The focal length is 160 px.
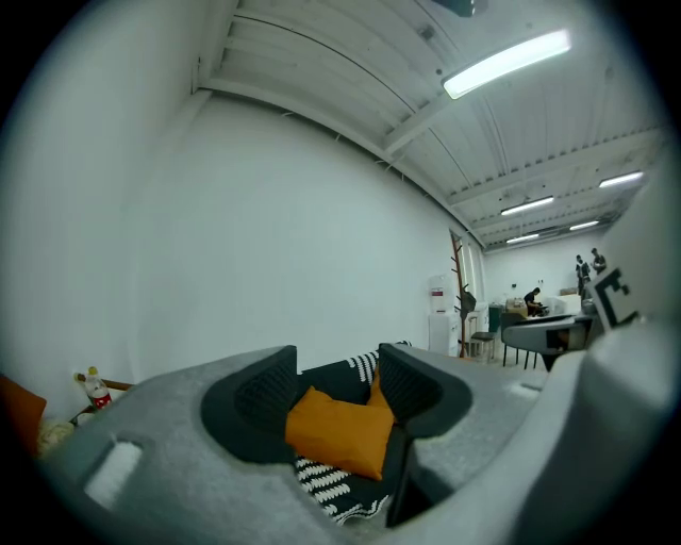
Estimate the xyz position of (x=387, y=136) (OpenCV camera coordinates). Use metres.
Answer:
(0.521, -1.522, 1.474)

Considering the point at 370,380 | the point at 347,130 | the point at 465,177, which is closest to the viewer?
the point at 370,380

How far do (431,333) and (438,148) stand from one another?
7.805 feet

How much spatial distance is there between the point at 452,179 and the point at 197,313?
11.284 ft

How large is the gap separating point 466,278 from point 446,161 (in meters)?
3.069

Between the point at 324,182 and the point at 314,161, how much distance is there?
0.224 m

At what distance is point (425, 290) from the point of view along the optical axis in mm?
1884

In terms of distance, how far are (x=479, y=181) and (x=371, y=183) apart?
7.159 ft

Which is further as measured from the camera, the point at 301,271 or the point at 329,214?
the point at 329,214

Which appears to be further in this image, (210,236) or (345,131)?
(345,131)

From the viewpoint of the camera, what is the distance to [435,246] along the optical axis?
2.276 m

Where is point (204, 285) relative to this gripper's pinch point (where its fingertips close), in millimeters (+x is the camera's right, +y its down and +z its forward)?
(-732, 24, 593)

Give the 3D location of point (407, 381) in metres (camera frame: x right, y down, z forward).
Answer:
(0.032, 0.054, 0.067)

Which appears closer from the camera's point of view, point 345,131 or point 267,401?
point 267,401

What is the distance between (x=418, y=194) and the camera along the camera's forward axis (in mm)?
2266

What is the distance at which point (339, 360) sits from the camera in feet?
3.559

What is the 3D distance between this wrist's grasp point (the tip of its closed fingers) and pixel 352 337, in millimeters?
1161

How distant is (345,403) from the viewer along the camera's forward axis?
0.754m

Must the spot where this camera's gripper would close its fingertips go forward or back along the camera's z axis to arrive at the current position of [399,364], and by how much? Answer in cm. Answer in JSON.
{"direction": "back", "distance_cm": 3.6}

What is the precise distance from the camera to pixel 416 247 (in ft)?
6.249

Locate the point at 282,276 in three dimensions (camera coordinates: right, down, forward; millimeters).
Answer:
(-364, 31, 958)

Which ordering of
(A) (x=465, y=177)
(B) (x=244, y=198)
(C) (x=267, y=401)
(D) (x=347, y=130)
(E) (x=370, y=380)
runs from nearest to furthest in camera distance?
(C) (x=267, y=401)
(B) (x=244, y=198)
(E) (x=370, y=380)
(D) (x=347, y=130)
(A) (x=465, y=177)

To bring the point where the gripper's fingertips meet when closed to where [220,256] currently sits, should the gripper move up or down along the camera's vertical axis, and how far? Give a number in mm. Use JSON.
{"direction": "up", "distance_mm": 138}

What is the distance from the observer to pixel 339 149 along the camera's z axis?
143.0 centimetres

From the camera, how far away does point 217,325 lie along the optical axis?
0.710 m

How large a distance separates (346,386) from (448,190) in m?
3.291

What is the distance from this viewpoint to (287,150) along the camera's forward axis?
1094 mm
